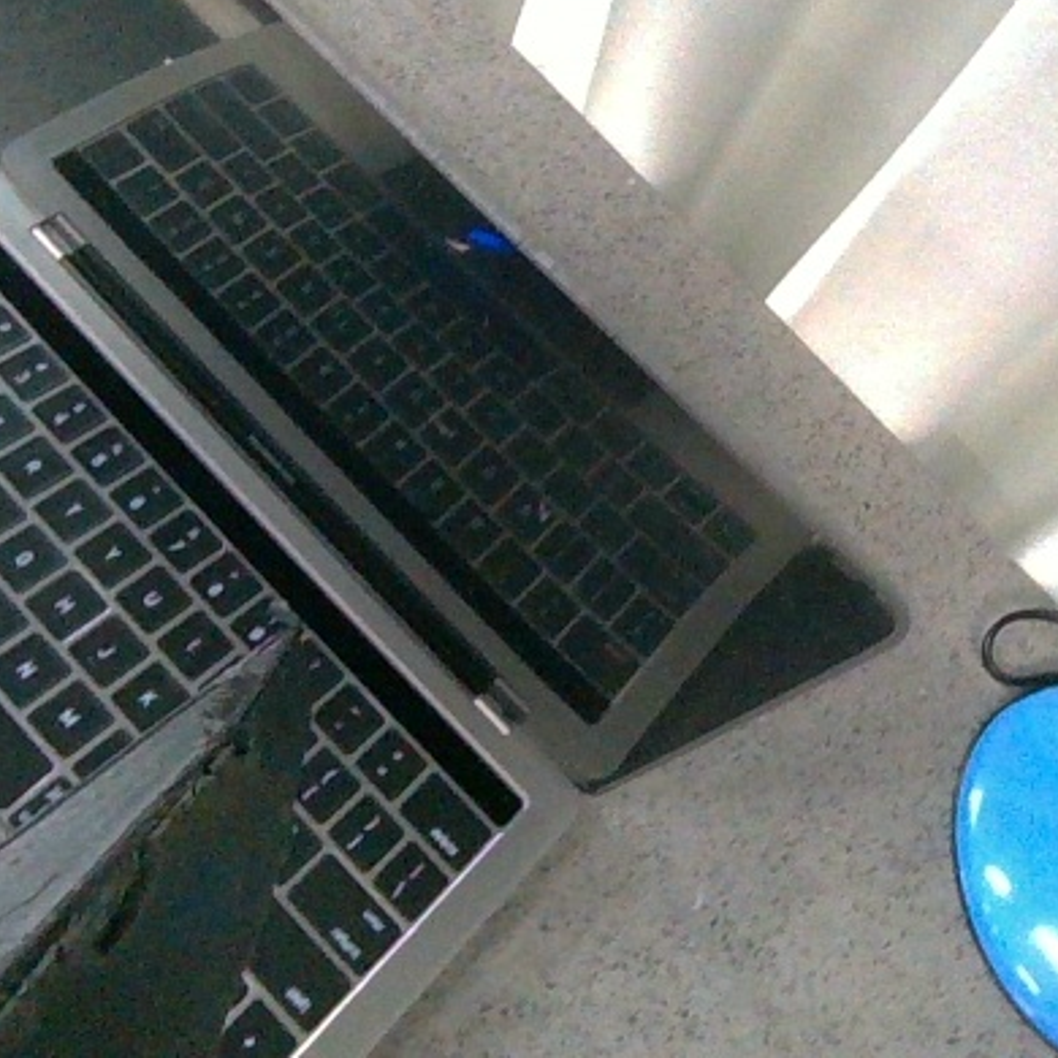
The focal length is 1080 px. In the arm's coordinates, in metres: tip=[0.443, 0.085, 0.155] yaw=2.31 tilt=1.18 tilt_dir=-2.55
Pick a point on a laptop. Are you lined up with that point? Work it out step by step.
Laptop: at (161, 386)
Where the gripper would land, going straight down: (357, 1008)
Gap right in the image ~ -0.095 m
Gap up in the image ~ 0.177 m
Image right, in the arm's axes = (cos(yaw), sin(yaw)) = (cos(2.31), sin(2.31)) = (-0.674, 0.739)
Image up, in the arm's axes = (-sin(yaw), cos(yaw)) = (-0.739, -0.674)
Move = gap right * image right + gap up * image up = -0.095 * (-0.674, 0.739) + 0.177 * (-0.739, -0.674) = (-0.067, -0.190) m
New position = tip + move = (0.443, 0.085) + (-0.067, -0.190) = (0.376, -0.105) m
Length of the move = sqrt((-0.067)**2 + (-0.190)**2) = 0.201 m
Lined up (within 0.02 m)? 0.201 >= 0.02, so no
